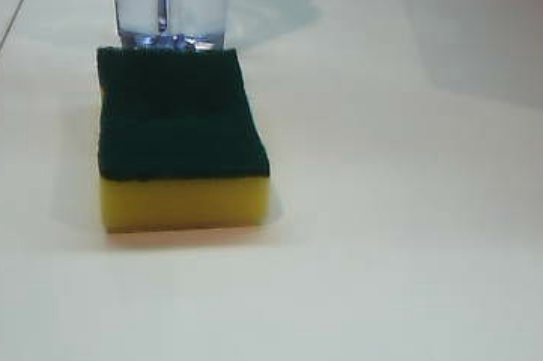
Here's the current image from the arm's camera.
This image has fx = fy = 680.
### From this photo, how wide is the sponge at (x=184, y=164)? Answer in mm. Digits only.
68

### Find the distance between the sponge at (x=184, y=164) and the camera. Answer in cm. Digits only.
28.2

